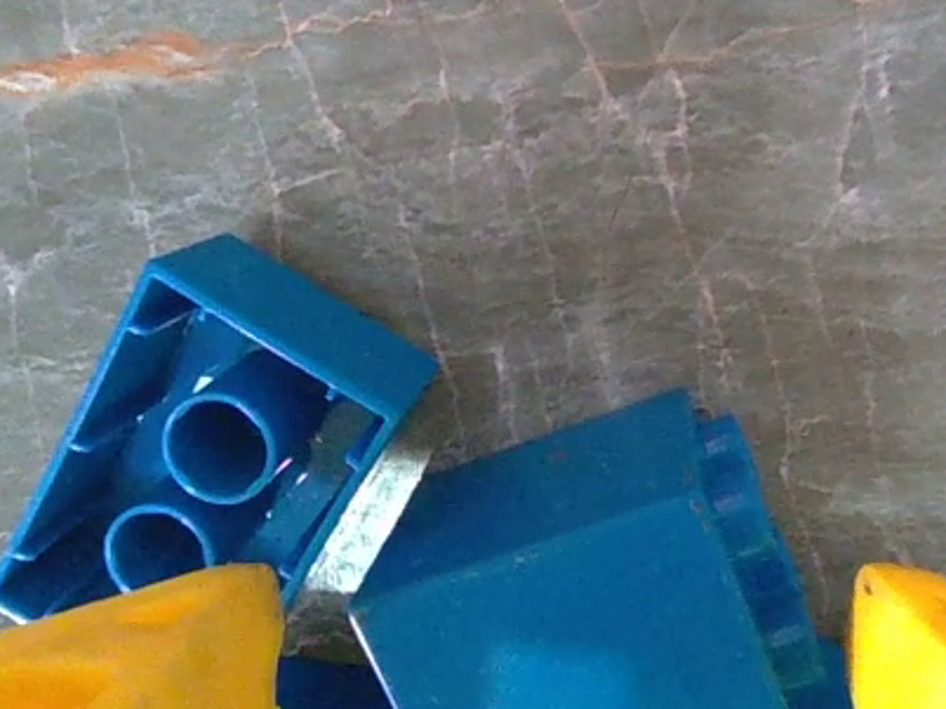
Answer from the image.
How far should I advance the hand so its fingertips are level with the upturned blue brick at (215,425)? 2 centimetres.
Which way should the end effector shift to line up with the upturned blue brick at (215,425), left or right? Confirmed: left.
